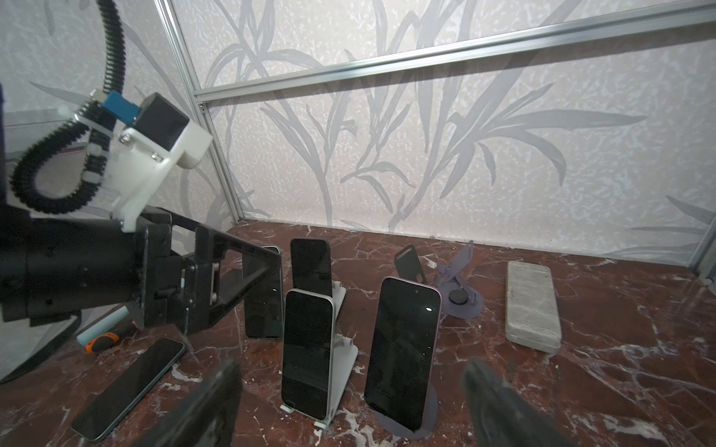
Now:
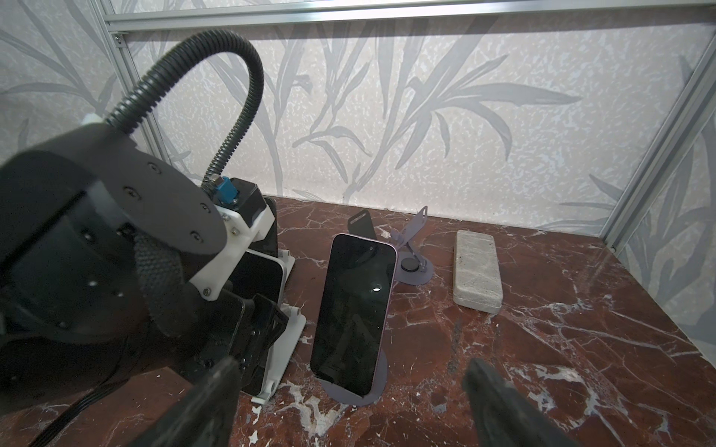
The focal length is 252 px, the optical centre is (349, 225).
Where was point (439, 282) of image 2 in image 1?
[490, 316]
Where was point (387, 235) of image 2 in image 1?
[434, 265]
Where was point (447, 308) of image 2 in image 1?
[499, 344]
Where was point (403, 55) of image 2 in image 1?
[442, 94]
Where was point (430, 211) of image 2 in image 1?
[478, 240]
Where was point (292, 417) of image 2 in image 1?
[349, 443]
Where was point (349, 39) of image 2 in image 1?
[390, 86]
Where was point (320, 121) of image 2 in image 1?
[365, 159]
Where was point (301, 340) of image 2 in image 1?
[354, 369]
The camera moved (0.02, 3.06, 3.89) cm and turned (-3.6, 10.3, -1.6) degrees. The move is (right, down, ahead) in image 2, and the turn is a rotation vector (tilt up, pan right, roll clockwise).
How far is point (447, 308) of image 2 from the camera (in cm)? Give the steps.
In image 1: (499, 344)
Lens distortion: small, but non-square pixels can throw off triangulation
Depth ≈ 39.0 cm
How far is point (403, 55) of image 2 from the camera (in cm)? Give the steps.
In image 1: (442, 94)
Lens distortion: small, but non-square pixels can throw off triangulation
Depth ≈ 51.3 cm
